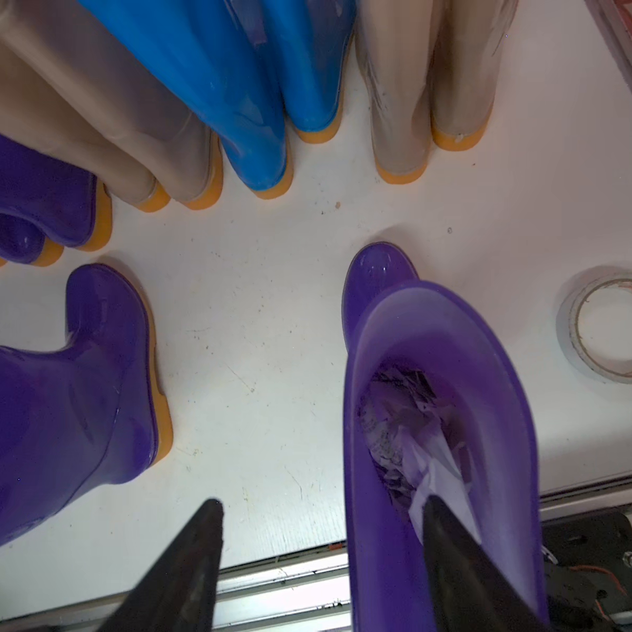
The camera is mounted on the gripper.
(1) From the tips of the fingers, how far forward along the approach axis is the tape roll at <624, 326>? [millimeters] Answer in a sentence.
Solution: The forward offset of the tape roll at <624, 326> from the gripper's fingertips along the tool axis is 231 mm.
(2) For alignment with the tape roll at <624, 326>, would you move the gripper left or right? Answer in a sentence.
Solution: To center on the tape roll at <624, 326>, the arm must translate right.
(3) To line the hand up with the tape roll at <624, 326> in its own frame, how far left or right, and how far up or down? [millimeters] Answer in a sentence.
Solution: The sideways and vertical offset from the gripper's axis to the tape roll at <624, 326> is 278 mm to the right and 68 mm down.
